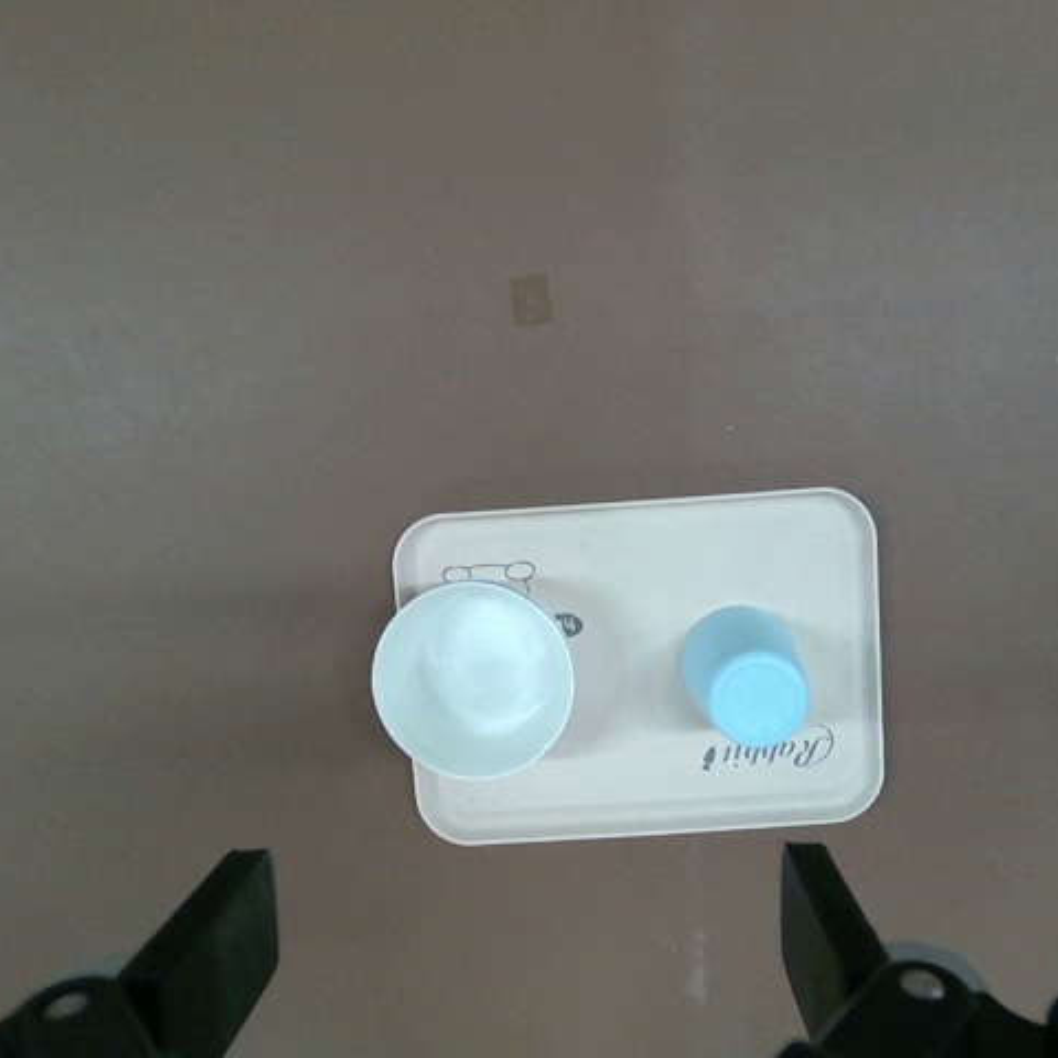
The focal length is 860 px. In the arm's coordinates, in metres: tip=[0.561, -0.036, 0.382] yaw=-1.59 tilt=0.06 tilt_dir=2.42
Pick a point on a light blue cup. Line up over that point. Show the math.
Light blue cup: pixel (739, 662)
Going straight down, the gripper lands at: (593, 557)
Gap right in the picture ≈ 0.081 m
Gap up in the picture ≈ -0.045 m
Picture right, in the arm's axes = (cos(yaw), sin(yaw)) = (cos(-1.59), sin(-1.59)) = (-0.019, -1.000)
Picture up, in the arm's axes = (-sin(yaw), cos(yaw)) = (1.000, -0.019)
Move = gap right · picture right + gap up · picture up = 0.081 · (-0.019, -1.000) + (-0.045) · (1.000, -0.019) = (-0.047, -0.080) m
Target = tip + move = (0.561, -0.036) + (-0.047, -0.080) = (0.514, -0.116) m
Distance to move = √((-0.047)² + (-0.080)²) = 0.093 m
Lined up already (within 0.02 m)? 0.093 ≥ 0.02, so no
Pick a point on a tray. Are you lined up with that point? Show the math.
Tray: pixel (627, 574)
Going straight down, the gripper lands at: (593, 557)
Gap right in the picture ≈ 0.021 m
Gap up in the picture ≈ -0.011 m
Picture right, in the arm's axes = (cos(yaw), sin(yaw)) = (cos(-1.59), sin(-1.59)) = (-0.019, -1.000)
Picture up, in the arm's axes = (-sin(yaw), cos(yaw)) = (1.000, -0.019)
Move = gap right · picture right + gap up · picture up = 0.021 · (-0.019, -1.000) + (-0.011) · (1.000, -0.019) = (-0.011, -0.021) m
Target = tip + move = (0.561, -0.036) + (-0.011, -0.021) = (0.550, -0.057) m
Distance to move = √((-0.011)² + (-0.021)²) = 0.024 m
Lined up (within 0.02 m)? 0.024 ≥ 0.02, so no
